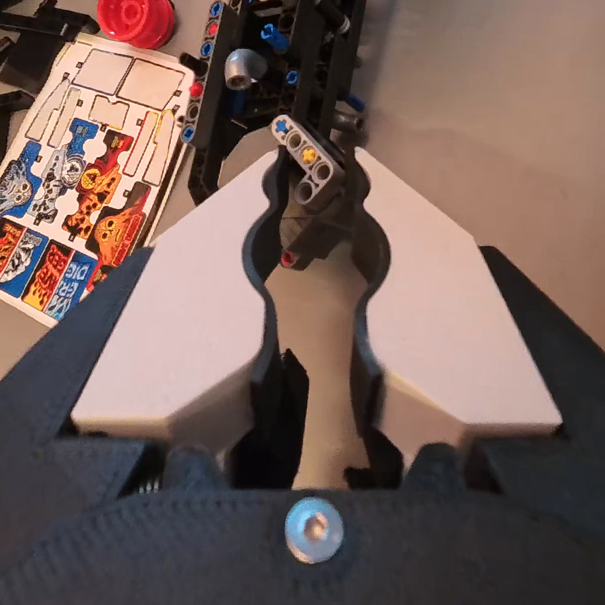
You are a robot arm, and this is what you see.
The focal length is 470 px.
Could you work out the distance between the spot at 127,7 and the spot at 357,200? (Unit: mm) Roughly 182 millimeters in a straight line.
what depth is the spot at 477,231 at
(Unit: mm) Close to 177 millimeters.
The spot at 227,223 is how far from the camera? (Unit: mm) Around 100 millimeters.
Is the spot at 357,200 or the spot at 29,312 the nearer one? The spot at 357,200, it seems.
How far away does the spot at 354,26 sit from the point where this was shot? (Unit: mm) About 161 millimeters from the camera.
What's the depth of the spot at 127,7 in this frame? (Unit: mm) The spot at 127,7 sits about 213 millimeters away.
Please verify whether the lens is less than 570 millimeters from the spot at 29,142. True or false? True
